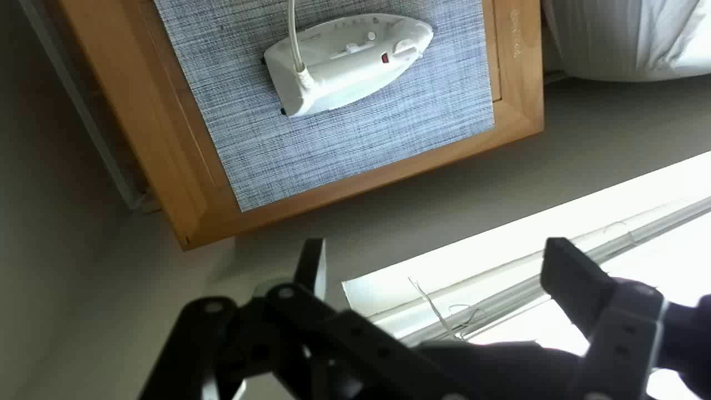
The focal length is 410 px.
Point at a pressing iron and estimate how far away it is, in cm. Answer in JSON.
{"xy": [334, 63], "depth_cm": 48.8}
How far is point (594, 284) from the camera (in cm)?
12.7
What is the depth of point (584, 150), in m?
0.750
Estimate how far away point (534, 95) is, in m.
0.703
